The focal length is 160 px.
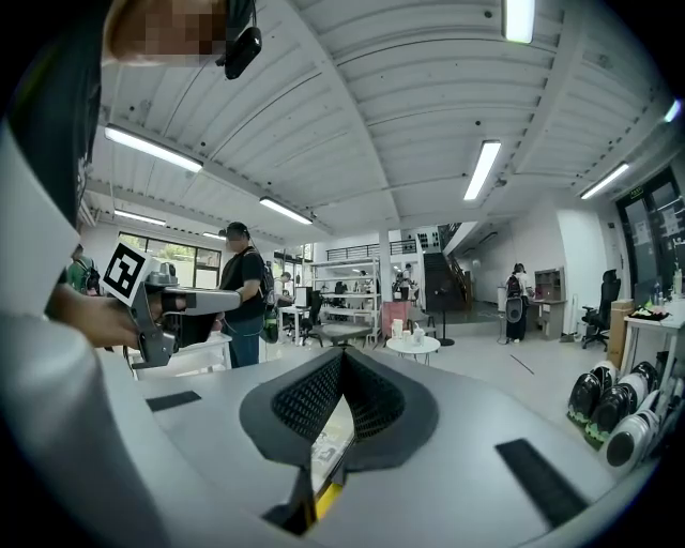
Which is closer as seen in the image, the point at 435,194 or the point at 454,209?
the point at 435,194

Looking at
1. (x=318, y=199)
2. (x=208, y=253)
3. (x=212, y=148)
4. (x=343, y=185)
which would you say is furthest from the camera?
(x=208, y=253)

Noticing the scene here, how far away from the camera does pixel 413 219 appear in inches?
145.03

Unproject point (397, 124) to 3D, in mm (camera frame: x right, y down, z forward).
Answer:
(588, -1578, 1367)

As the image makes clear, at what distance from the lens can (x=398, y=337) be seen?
57.85 inches

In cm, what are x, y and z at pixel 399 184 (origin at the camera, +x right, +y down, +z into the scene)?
(91.5, -139.2, 238.9)

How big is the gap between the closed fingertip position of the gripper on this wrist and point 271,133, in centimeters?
225.3

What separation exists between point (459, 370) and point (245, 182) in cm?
417.0

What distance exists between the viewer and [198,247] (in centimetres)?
471.8

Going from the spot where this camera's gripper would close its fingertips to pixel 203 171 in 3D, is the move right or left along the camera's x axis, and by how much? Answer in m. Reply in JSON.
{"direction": "left", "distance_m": 1.863}

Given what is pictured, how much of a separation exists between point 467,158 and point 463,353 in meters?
2.959

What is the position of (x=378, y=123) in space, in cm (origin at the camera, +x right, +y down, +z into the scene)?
(37.7, -157.6, 137.9)

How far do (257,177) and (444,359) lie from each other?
4077 millimetres

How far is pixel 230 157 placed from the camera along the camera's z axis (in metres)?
1.691

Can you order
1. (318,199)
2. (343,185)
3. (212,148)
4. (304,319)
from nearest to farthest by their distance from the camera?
(212,148)
(343,185)
(318,199)
(304,319)

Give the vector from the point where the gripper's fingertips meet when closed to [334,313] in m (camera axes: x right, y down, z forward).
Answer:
(-0.202, 0.969, 3.736)

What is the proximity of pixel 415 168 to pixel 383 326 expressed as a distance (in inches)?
118.82

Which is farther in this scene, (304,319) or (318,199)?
(304,319)

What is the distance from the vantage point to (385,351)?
2677mm

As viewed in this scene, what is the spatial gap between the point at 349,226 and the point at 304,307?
246.0 cm

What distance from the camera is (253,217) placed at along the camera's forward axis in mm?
3694

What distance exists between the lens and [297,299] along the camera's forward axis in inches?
133.06

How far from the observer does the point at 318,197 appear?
2.960 m

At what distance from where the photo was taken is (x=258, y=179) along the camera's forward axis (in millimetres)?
2249

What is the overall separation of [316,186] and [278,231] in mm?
2662

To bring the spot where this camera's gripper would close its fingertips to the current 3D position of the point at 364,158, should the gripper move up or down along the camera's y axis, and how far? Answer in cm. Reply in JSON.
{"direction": "up", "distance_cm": 156.8}

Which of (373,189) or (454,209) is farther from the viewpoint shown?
(454,209)
